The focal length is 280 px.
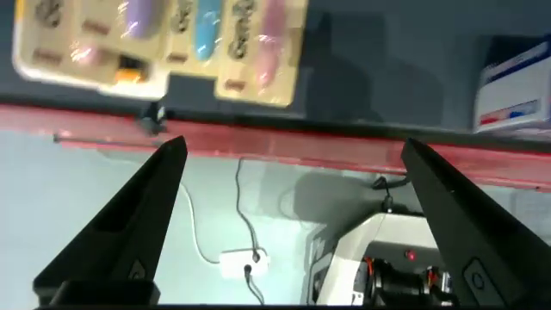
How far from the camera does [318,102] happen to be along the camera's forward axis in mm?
194

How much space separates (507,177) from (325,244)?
89.3cm

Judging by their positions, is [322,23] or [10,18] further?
[10,18]

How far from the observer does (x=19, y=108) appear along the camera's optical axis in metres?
0.220

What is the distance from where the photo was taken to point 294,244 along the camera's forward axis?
1.059 m

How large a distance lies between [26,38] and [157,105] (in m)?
0.082

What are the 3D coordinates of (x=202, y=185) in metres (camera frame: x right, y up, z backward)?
(-0.282, -0.104, -1.061)

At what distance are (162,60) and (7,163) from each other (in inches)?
54.30

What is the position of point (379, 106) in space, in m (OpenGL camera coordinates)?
(0.069, 0.035, -0.189)

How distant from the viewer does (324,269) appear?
0.900 meters

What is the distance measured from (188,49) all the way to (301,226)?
36.14 inches

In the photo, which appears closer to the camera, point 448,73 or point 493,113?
point 493,113

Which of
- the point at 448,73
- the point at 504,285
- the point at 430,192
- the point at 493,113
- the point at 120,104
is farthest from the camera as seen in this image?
the point at 120,104

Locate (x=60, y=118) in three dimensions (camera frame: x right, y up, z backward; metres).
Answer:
(-0.173, 0.032, -0.221)

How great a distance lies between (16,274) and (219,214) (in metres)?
0.929

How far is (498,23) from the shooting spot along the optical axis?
183mm

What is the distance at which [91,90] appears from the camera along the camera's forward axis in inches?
8.30

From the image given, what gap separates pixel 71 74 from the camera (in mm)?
185

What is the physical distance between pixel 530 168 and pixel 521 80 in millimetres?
81

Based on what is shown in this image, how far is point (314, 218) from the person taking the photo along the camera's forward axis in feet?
3.402

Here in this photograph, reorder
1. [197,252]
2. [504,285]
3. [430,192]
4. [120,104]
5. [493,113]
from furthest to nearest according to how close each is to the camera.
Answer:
[197,252]
[120,104]
[493,113]
[430,192]
[504,285]

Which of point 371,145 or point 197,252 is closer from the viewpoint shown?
point 371,145

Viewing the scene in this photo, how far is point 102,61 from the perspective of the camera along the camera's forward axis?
7.62 inches
